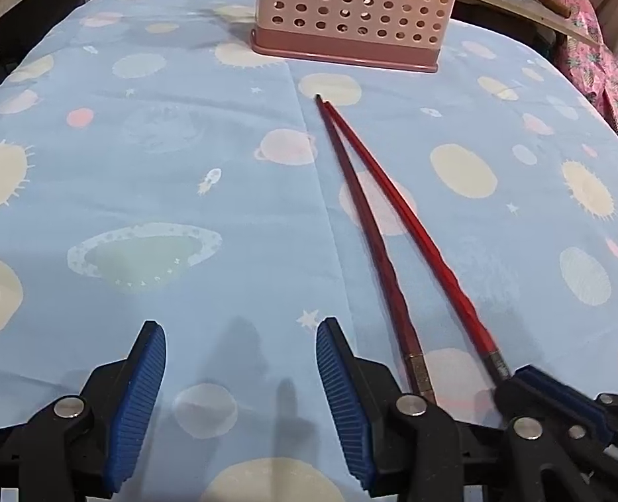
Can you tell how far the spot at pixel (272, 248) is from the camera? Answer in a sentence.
The spot at pixel (272, 248) lies at roughly 200 millimeters from the camera.

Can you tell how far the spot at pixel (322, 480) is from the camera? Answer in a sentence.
The spot at pixel (322, 480) lies at roughly 137 millimeters from the camera.

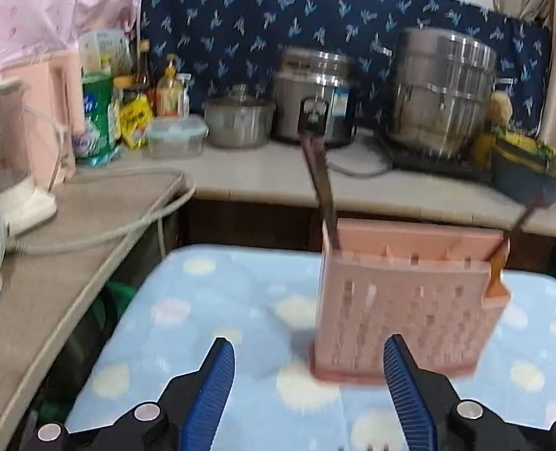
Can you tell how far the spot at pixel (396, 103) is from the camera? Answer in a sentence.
The spot at pixel (396, 103) lies at roughly 828 millimeters from the camera.

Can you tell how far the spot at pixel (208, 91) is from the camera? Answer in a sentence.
The spot at pixel (208, 91) lies at roughly 1177 millimeters from the camera.

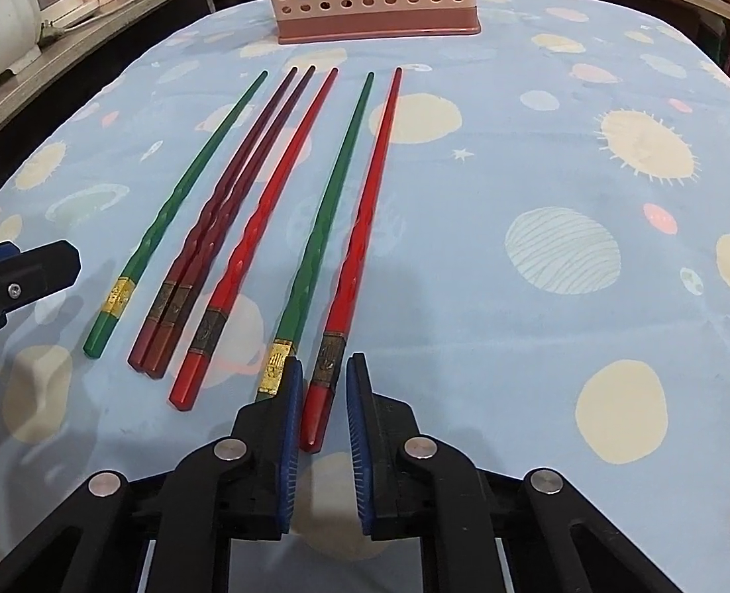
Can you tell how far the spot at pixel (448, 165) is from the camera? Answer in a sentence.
The spot at pixel (448, 165) lies at roughly 186 millimeters from the camera.

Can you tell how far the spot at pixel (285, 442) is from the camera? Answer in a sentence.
The spot at pixel (285, 442) lies at roughly 83 millimeters from the camera.

